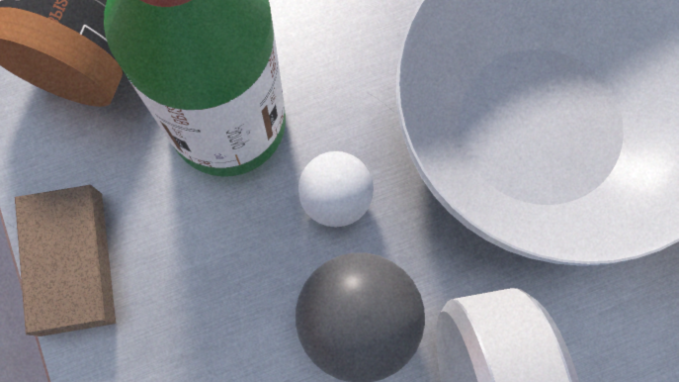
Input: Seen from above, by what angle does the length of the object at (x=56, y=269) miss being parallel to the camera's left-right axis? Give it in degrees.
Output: 80
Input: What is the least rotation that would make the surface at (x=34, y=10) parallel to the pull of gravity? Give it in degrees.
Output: 88
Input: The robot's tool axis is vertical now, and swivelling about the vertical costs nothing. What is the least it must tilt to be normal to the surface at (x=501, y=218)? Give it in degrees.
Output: 37
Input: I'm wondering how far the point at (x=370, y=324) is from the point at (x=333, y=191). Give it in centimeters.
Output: 7
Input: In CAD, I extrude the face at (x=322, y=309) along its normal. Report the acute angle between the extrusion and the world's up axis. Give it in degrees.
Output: 36
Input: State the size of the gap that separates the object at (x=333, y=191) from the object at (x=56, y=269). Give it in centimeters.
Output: 10
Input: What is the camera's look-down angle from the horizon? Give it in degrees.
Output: 74
